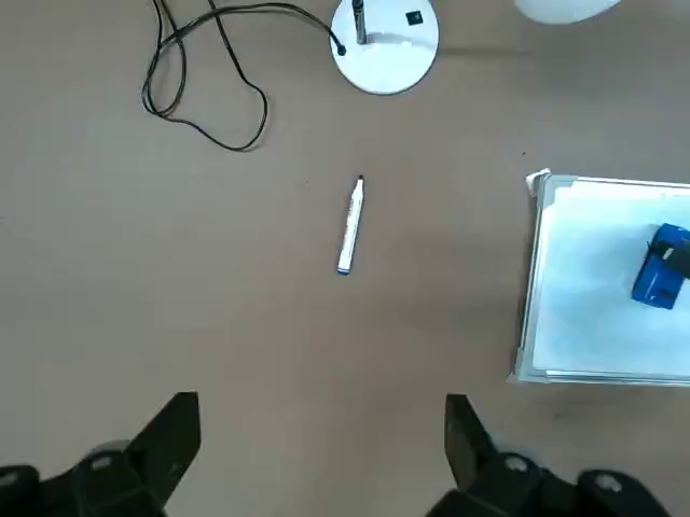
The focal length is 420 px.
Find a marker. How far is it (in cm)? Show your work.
Position in the image: (358, 194)
Edges: (342, 273), (361, 176)
Apparent span = √((361 − 342)² + (273 − 176)²) = 99 px
Actual span ≈ 13.4 cm
Depth = focal length × actual span ÷ apparent span = 420 × 13.4 ÷ 99 = 56.8 cm
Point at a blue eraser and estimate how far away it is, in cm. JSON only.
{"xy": [660, 280], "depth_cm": 56.4}
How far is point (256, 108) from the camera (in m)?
0.551
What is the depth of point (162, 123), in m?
0.552
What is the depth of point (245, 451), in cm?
62.2
